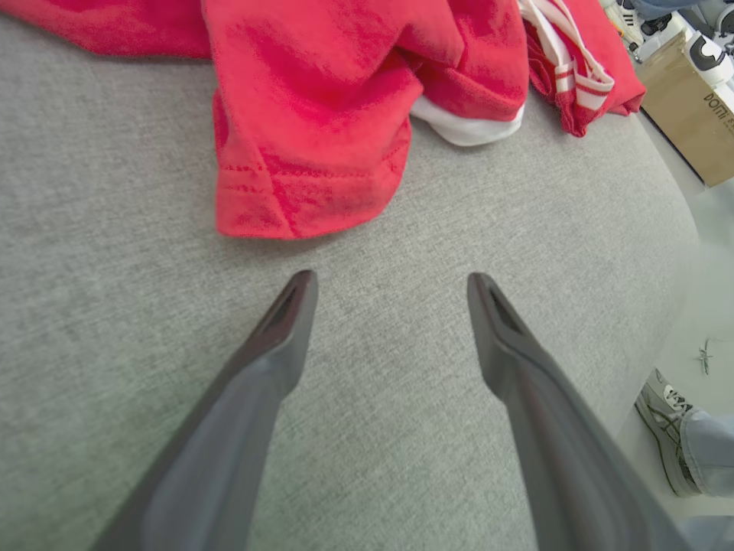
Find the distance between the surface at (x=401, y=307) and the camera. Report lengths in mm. Around 142 millimetres.
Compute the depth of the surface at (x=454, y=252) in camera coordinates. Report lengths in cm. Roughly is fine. Around 17 centimetres.
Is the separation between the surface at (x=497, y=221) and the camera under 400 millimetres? Yes.
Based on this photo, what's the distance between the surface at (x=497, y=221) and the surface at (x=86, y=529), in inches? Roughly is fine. Around 7 inches.
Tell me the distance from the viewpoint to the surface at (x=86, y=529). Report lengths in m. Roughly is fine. Around 0.08 metres.
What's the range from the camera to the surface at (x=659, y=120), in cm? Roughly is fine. Around 151 centimetres.
